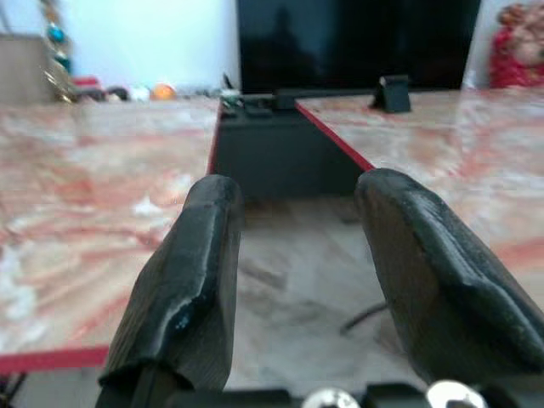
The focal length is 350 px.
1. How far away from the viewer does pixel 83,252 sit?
Its depth is about 31.0 cm.
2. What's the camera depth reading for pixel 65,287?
About 26.9 cm from the camera.
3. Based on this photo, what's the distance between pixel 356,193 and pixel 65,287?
It's about 26.0 cm.
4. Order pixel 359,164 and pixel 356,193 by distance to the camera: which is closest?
Pretty sure it's pixel 356,193.
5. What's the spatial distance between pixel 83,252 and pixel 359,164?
Estimated: 38.9 cm.
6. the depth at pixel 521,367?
5.7 cm or so.
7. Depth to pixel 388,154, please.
About 52.2 cm.
